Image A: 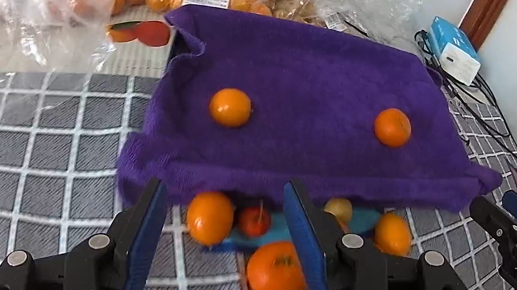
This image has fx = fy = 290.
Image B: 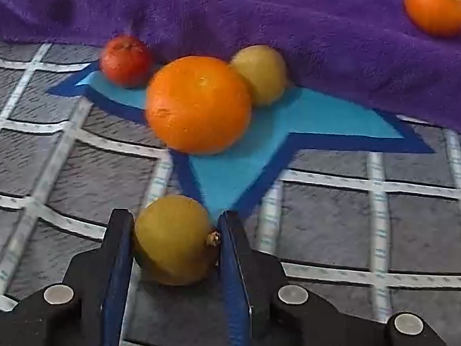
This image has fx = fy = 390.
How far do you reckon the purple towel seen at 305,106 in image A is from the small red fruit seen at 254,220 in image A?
~13.9 cm

